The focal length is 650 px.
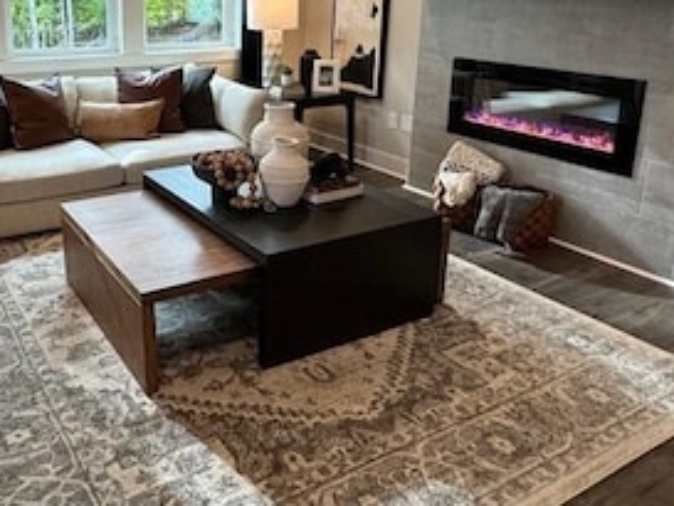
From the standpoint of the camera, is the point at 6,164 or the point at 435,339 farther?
the point at 6,164

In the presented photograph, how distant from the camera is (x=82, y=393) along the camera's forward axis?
7.08 feet

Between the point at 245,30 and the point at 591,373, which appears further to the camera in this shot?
the point at 245,30

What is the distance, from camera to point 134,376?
225 centimetres

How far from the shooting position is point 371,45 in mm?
4624

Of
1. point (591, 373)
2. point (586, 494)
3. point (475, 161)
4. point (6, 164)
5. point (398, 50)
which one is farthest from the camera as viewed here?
point (398, 50)

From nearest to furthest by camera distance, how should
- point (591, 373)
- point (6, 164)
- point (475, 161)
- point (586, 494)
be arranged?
point (586, 494) < point (591, 373) < point (6, 164) < point (475, 161)

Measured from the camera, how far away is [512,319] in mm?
2876

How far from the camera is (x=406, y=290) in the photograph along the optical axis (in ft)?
8.77

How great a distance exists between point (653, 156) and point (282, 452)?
7.33 feet

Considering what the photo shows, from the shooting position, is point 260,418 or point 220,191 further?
point 220,191

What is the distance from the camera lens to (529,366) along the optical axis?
8.46ft

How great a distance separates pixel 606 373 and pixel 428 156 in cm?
199

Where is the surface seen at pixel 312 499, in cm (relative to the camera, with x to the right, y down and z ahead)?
(-9, 63, 188)

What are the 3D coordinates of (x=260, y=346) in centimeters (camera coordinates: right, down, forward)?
(-29, 31, 235)

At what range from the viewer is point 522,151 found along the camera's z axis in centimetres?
374

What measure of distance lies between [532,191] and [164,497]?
2.48m

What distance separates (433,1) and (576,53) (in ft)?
3.17

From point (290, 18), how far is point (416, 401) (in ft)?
10.2

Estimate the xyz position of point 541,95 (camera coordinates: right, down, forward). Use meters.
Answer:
(1.05, -0.86, 3.60)

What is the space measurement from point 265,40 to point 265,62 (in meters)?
0.17

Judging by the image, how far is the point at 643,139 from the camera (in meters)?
3.24

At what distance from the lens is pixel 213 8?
15.5 feet
